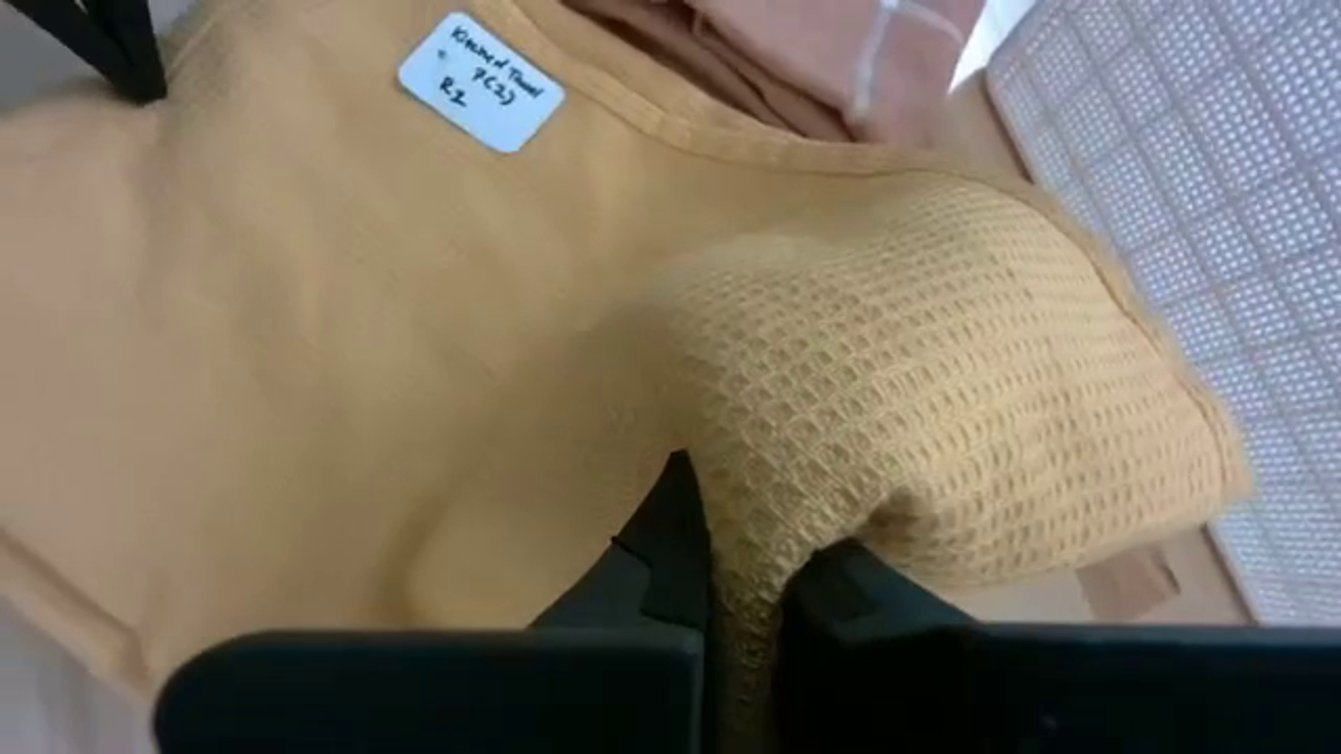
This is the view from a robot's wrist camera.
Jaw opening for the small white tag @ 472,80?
5.0 cm
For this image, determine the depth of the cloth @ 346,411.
20.5 cm
